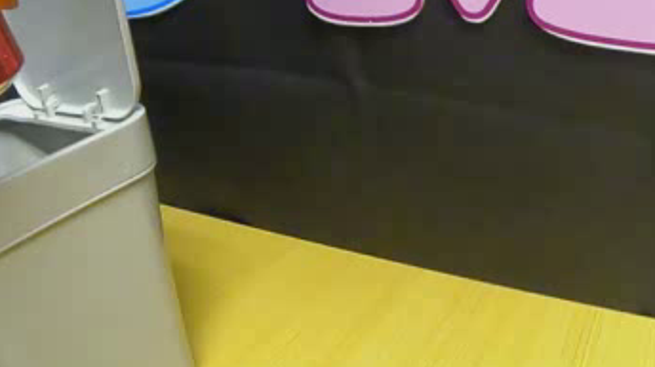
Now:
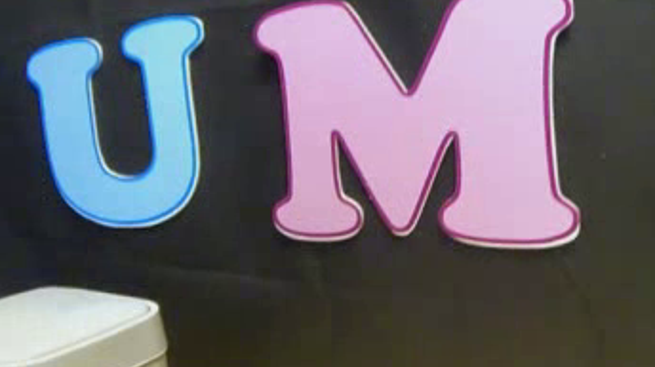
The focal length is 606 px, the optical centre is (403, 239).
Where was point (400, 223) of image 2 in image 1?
[474, 7]
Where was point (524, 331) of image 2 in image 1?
[621, 165]
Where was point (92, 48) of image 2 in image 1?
out of view
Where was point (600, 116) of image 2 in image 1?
out of view
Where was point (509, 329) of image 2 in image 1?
[602, 161]
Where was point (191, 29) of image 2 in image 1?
out of view
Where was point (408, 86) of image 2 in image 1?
out of view
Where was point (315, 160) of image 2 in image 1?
out of view
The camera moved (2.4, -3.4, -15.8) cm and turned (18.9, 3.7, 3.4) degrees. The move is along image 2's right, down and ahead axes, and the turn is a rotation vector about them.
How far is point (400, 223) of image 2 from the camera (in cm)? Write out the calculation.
Same point in image 1: (474, 7)
Lens distortion: too large to triangulate
Estimated depth ≈ 70.5 cm
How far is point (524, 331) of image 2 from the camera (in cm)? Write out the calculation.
Same point in image 1: (621, 165)
Lens distortion: too large to triangulate
Estimated depth ≈ 70.4 cm
